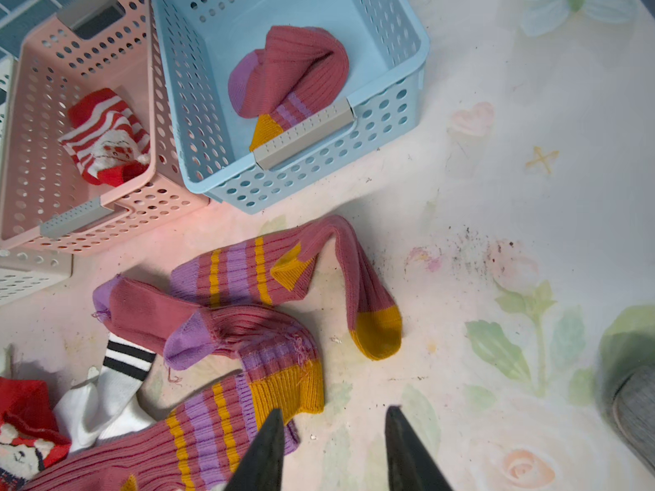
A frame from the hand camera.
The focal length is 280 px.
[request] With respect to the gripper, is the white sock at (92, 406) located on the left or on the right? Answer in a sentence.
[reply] Measured against the claw, the white sock at (92, 406) lies left.
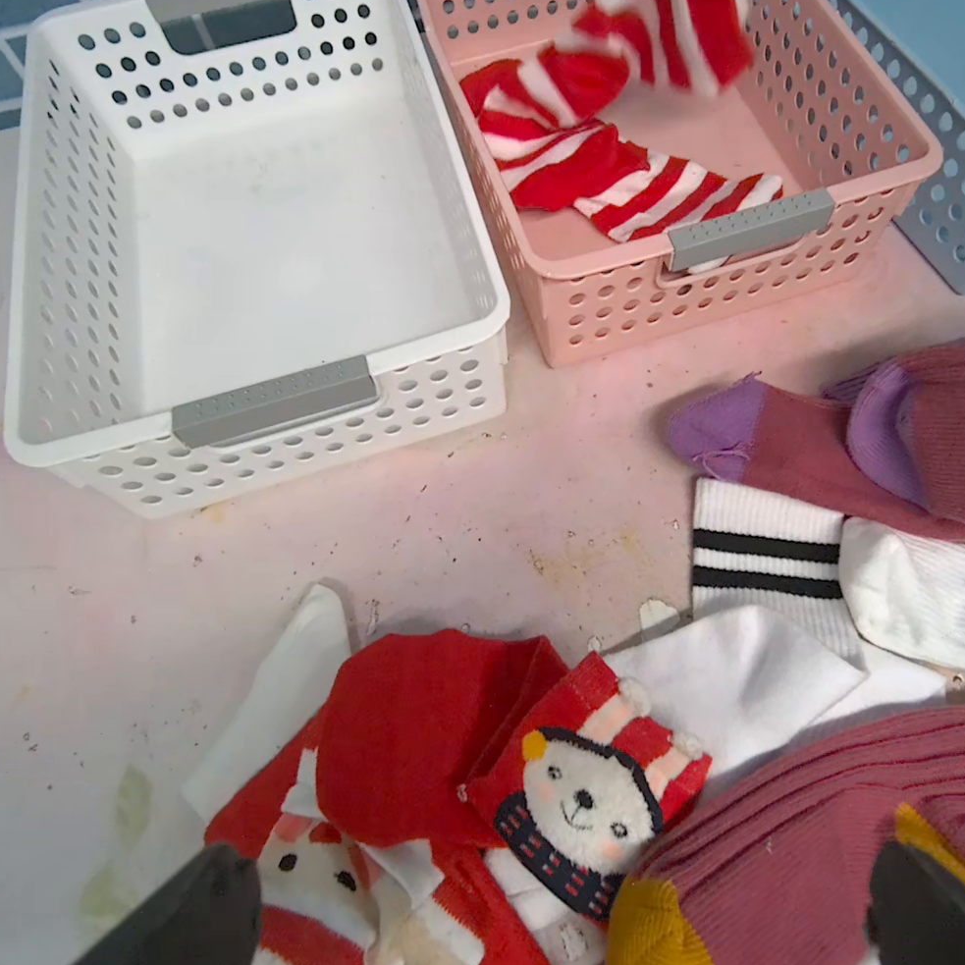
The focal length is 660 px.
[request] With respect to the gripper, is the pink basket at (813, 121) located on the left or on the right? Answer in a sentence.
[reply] Measured against the claw, the pink basket at (813, 121) lies right.
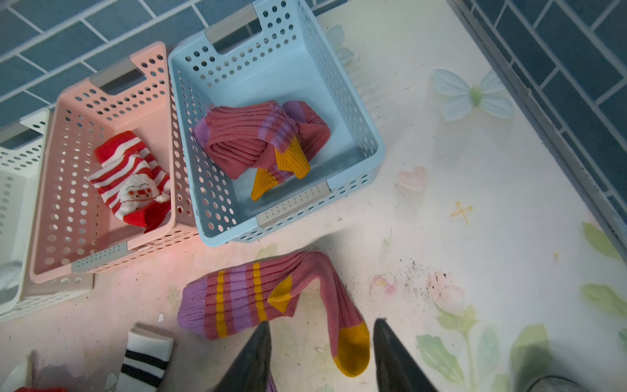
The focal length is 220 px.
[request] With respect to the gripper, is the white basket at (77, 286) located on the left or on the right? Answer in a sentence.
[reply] Measured against the claw, the white basket at (77, 286) lies left.
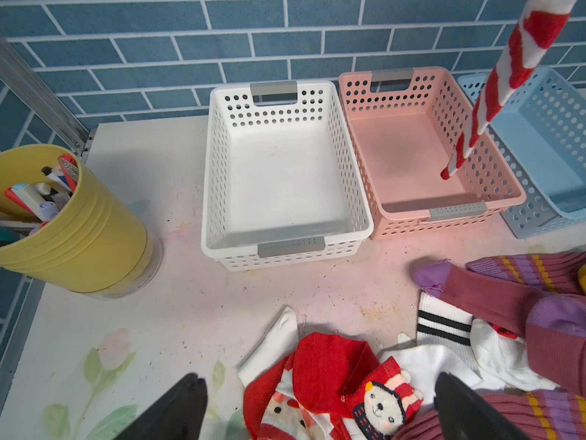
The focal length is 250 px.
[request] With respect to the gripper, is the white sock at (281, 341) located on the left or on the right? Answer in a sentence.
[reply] Measured against the claw, the white sock at (281, 341) lies left.
